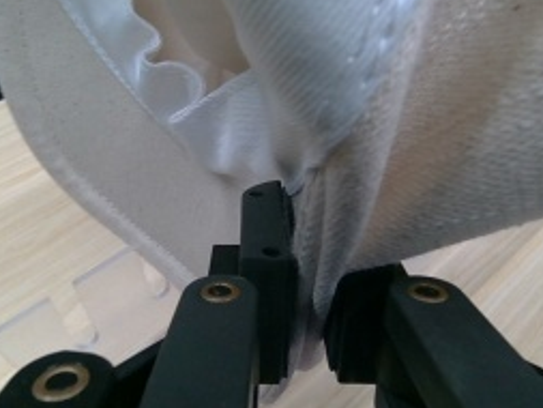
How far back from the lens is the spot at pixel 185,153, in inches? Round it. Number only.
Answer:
7
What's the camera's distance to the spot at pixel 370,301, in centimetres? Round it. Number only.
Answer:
8
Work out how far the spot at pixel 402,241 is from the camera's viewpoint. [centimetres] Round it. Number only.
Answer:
8
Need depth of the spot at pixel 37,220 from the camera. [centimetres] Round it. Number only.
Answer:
29
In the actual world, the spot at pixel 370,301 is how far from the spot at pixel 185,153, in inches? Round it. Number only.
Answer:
4
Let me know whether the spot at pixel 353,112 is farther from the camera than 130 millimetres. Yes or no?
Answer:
no
